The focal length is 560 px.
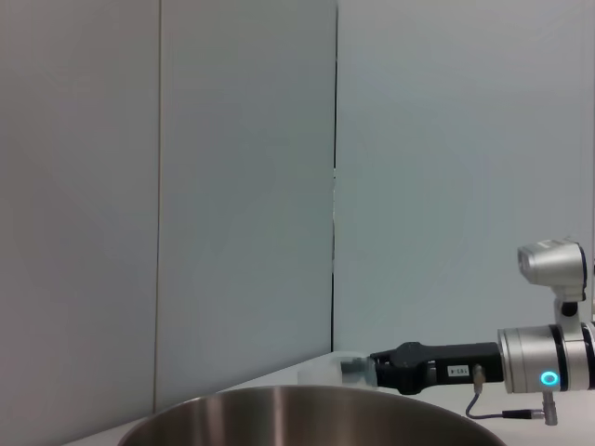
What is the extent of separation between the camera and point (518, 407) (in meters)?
0.679

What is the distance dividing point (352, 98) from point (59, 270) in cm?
58.8

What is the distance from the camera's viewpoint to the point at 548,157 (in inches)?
31.51

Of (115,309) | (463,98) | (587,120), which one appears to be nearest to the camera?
(115,309)

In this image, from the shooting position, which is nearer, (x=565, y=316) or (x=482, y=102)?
(x=565, y=316)

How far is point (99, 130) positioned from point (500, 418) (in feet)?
1.752

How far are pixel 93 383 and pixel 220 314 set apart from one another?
0.197m

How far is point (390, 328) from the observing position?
3.030ft

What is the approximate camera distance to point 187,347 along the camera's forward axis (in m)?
0.688

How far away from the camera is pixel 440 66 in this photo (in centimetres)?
88.1

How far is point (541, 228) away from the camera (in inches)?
31.68

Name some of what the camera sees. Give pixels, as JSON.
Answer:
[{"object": "grain cup", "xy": [334, 371]}]

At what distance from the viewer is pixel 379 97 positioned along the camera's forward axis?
934mm

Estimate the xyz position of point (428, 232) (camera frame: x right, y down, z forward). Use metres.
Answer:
(0.215, 0.011, 0.890)

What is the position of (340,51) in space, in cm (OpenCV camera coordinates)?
(8.5, -29.8, 97.4)

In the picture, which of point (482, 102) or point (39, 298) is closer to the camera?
point (39, 298)

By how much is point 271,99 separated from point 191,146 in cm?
18.6

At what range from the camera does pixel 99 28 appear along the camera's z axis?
0.572m
